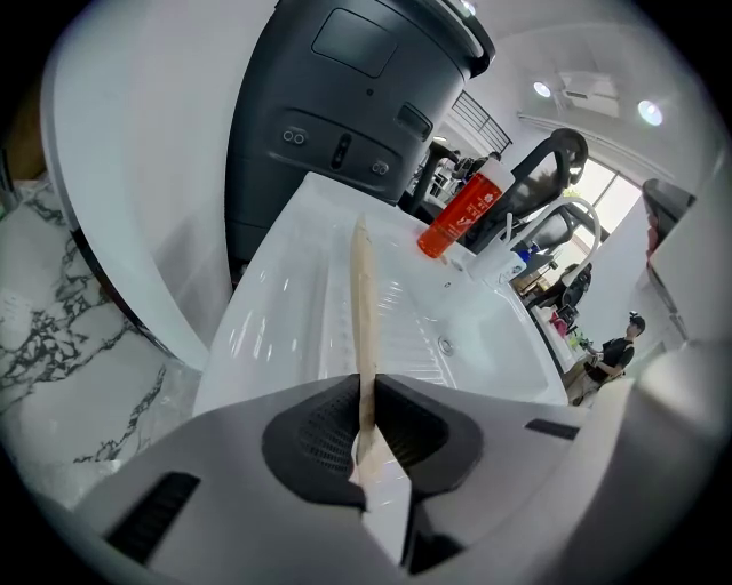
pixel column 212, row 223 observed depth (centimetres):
30.3
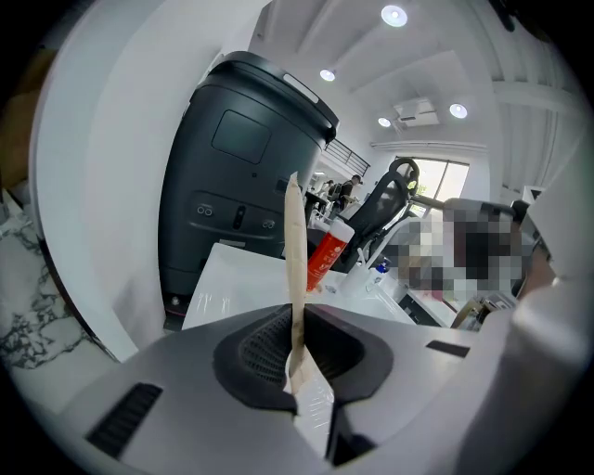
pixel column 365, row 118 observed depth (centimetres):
425.8
